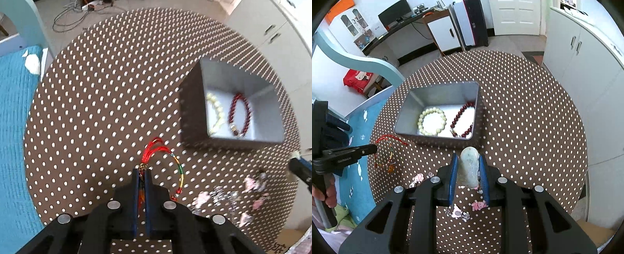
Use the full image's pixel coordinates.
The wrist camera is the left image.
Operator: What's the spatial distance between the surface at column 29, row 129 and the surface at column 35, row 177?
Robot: Around 6.2 cm, point to point.
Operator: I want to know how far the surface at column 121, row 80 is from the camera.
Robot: Its depth is about 20.7 cm.
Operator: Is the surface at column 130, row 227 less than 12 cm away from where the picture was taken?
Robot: Yes.
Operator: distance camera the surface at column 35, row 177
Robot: Roughly 14.8 cm from the viewpoint.
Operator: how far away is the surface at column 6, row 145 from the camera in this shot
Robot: The camera is 35.4 cm from the surface at column 6, row 145.
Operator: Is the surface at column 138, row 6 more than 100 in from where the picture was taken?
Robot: No.
